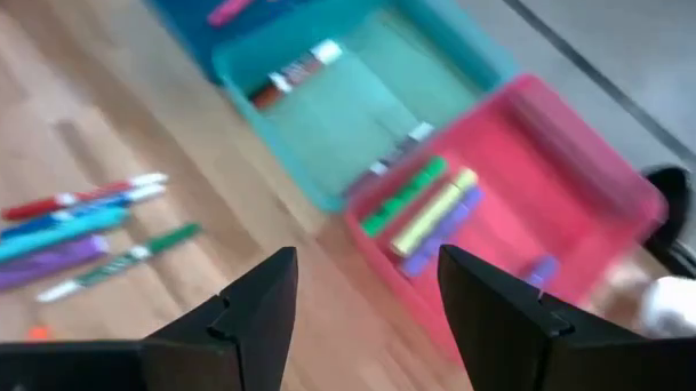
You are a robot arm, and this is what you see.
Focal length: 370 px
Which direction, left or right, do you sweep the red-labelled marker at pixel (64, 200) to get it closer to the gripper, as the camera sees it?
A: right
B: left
A

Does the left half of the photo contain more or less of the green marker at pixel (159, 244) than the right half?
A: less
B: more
B

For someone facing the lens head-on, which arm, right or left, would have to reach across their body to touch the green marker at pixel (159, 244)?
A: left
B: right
A

